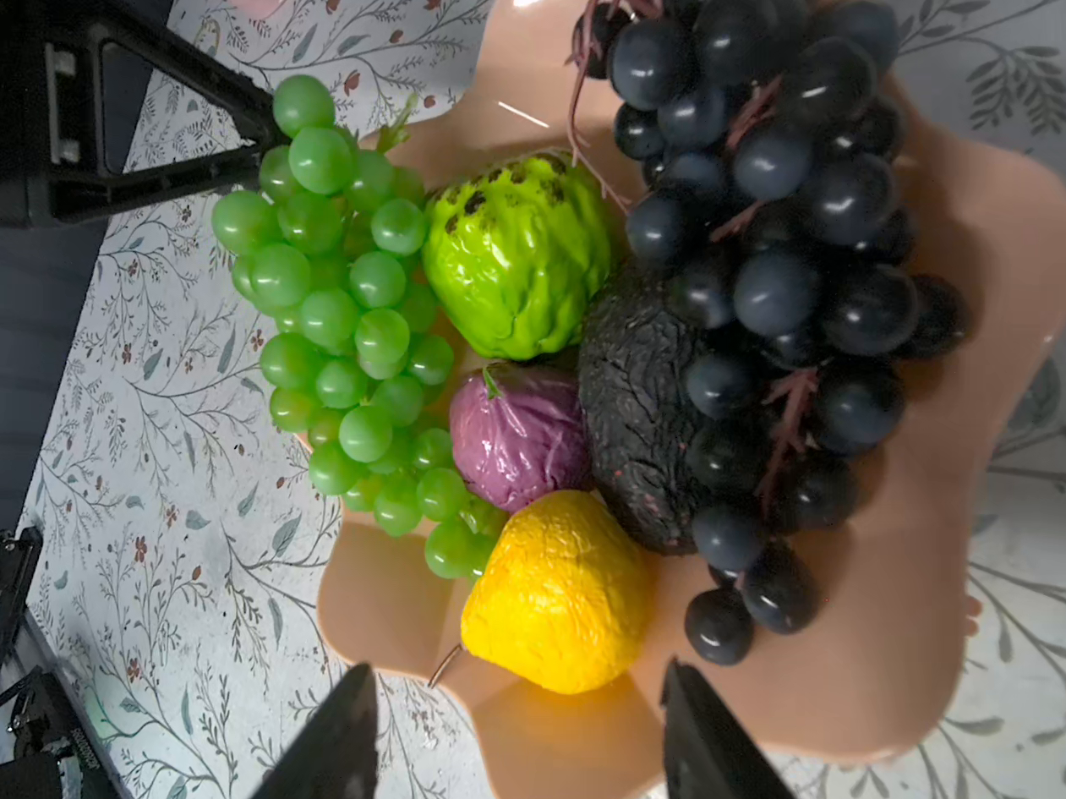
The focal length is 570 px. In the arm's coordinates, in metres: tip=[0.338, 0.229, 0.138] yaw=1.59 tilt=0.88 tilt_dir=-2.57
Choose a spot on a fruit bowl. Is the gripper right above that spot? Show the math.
Fruit bowl: pixel (843, 690)
Going straight down, the gripper lands at: (689, 630)
Gap right in the image ≈ 0.041 m
Gap up in the image ≈ -0.006 m
Image right, in the arm's axes = (cos(yaw), sin(yaw)) = (cos(1.59), sin(1.59)) = (-0.019, 1.000)
Image up, in the arm's axes = (-sin(yaw), cos(yaw)) = (-1.000, -0.019)
Move = gap right × image right + gap up × image up = 0.041 × (-0.019, 1.000) + (-0.006) × (-1.000, -0.019) = (0.005, 0.041) m
Goal = tip + move = (0.338, 0.229) + (0.005, 0.041) = (0.343, 0.270) m
Distance to move = √(0.005² + 0.041²) = 0.041 m
Lined up (within 0.02 m)? 0.041 ≥ 0.02, so no
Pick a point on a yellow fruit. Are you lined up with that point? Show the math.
Yellow fruit: pixel (561, 602)
Going straight down, the gripper lands at: (689, 630)
Gap right in the image ≈ -0.026 m
Gap up in the image ≈ 0.007 m
Image right, in the arm's axes = (cos(yaw), sin(yaw)) = (cos(1.59), sin(1.59)) = (-0.019, 1.000)
Image up, in the arm's axes = (-sin(yaw), cos(yaw)) = (-1.000, -0.019)
Move = gap right × image right + gap up × image up = -0.026 × (-0.019, 1.000) + 0.007 × (-1.000, -0.019) = (-0.007, -0.026) m
Goal = tip + move = (0.338, 0.229) + (-0.007, -0.026) = (0.331, 0.203) m
Distance to move = √((-0.007)² + (-0.026)²) = 0.027 m
Lined up (within 0.02 m)? 0.027 ≥ 0.02, so no
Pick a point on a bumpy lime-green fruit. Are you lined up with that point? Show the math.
Bumpy lime-green fruit: pixel (516, 249)
Going straight down, the gripper lands at: (689, 630)
Gap right in the image ≈ -0.034 m
Gap up in the image ≈ 0.103 m
Image right, in the arm's axes = (cos(yaw), sin(yaw)) = (cos(1.59), sin(1.59)) = (-0.019, 1.000)
Image up, in the arm's axes = (-sin(yaw), cos(yaw)) = (-1.000, -0.019)
Move = gap right × image right + gap up × image up = -0.034 × (-0.019, 1.000) + 0.103 × (-1.000, -0.019) = (-0.102, -0.036) m
Goal = tip + move = (0.338, 0.229) + (-0.102, -0.036) = (0.236, 0.193) m
Distance to move = √((-0.102)² + (-0.036)²) = 0.108 m
Lined up (within 0.02 m)? 0.108 ≥ 0.02, so no
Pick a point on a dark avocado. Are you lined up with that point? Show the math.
Dark avocado: pixel (640, 345)
Going straight down, the gripper lands at: (689, 630)
Gap right in the image ≈ -0.003 m
Gap up in the image ≈ 0.075 m
Image right, in the arm's axes = (cos(yaw), sin(yaw)) = (cos(1.59), sin(1.59)) = (-0.019, 1.000)
Image up, in the arm's axes = (-sin(yaw), cos(yaw)) = (-1.000, -0.019)
Move = gap right × image right + gap up × image up = -0.003 × (-0.019, 1.000) + 0.075 × (-1.000, -0.019) = (-0.075, -0.004) m
Goal = tip + move = (0.338, 0.229) + (-0.075, -0.004) = (0.263, 0.225) m
Distance to move = √((-0.075)² + (-0.004)²) = 0.075 m
Lined up (within 0.02 m)? 0.075 ≥ 0.02, so no
